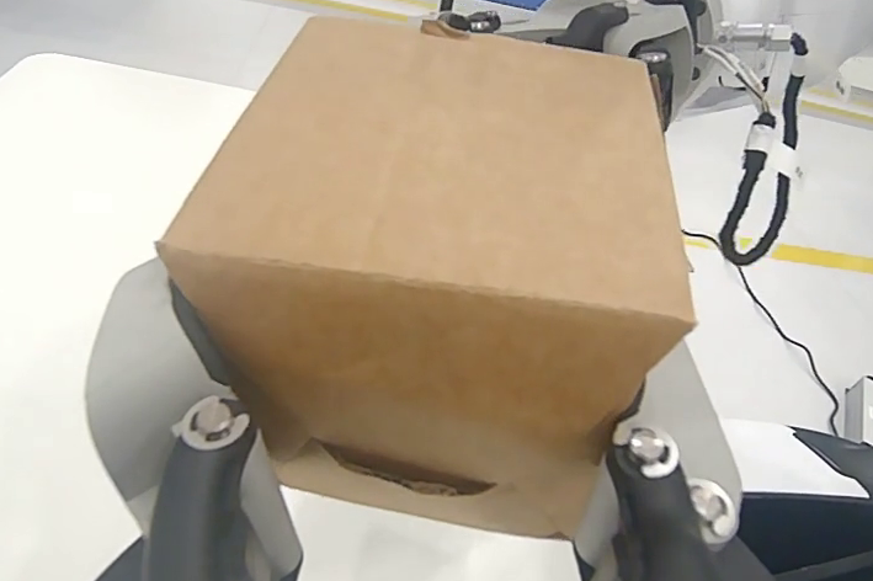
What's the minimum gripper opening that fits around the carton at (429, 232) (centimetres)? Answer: 7.6 centimetres
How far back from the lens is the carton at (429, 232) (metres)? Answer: 0.087 metres
